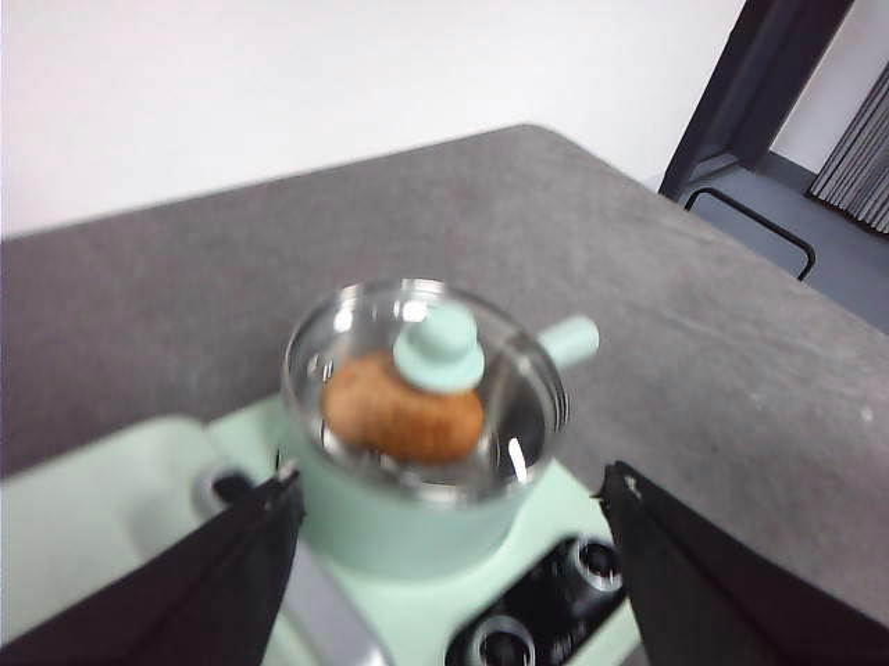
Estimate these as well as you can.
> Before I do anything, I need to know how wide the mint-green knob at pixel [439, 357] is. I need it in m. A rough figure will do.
0.04 m.
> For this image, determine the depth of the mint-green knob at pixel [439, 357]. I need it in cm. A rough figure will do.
32 cm.
